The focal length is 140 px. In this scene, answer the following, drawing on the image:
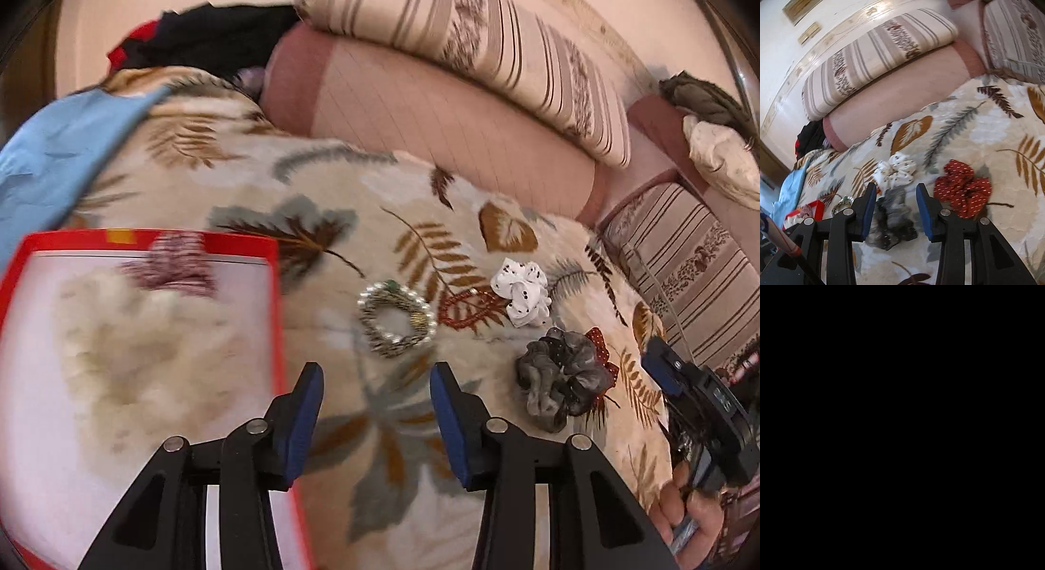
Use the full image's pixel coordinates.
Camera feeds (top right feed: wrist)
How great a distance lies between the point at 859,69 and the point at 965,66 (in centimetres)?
39.9

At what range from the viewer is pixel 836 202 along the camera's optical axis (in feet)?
1.054

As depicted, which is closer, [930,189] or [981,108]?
[930,189]

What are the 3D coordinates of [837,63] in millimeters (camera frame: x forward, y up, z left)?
(467, 354, 276)

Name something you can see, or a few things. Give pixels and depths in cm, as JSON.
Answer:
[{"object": "grey scrunchie", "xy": [896, 210], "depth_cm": 15.9}, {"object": "red dotted scrunchie", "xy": [964, 189], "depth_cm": 16.9}, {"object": "white scrunchie", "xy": [896, 171], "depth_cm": 26.4}]

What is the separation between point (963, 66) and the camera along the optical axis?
0.423 m

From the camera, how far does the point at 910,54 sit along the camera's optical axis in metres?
0.388

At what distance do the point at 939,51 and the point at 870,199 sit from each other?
538 millimetres

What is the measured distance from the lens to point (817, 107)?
0.474 metres

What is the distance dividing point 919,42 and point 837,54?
39.9 centimetres

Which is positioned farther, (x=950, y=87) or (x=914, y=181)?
(x=950, y=87)

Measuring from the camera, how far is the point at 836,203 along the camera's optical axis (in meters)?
0.315

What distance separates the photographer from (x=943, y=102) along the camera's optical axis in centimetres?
42.5

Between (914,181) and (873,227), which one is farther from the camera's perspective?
(914,181)

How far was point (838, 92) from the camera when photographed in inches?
17.55

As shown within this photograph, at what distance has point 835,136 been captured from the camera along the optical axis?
58.0cm

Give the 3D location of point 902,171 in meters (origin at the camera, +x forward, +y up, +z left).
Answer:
(0.257, -0.057, 0.000)

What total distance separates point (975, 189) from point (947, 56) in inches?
18.79
